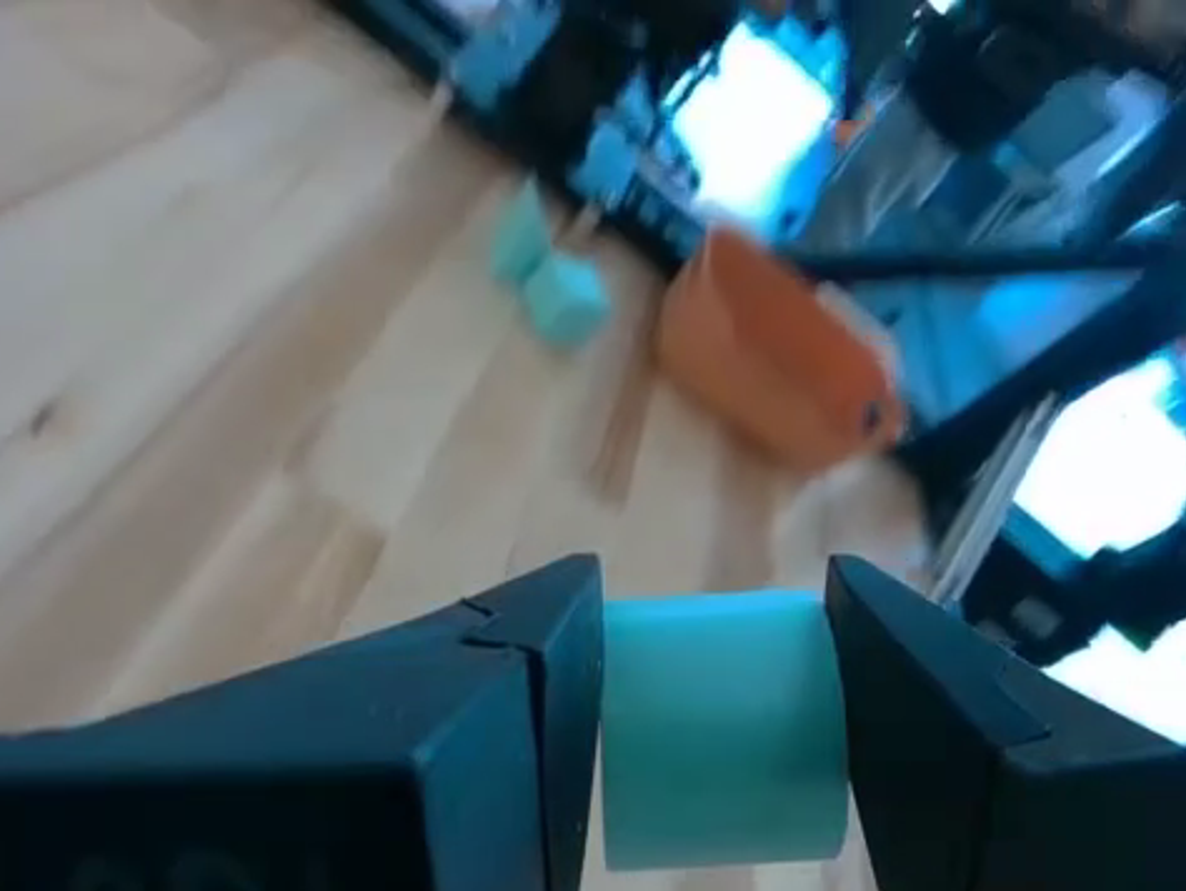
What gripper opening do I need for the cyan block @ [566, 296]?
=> 43 millimeters.
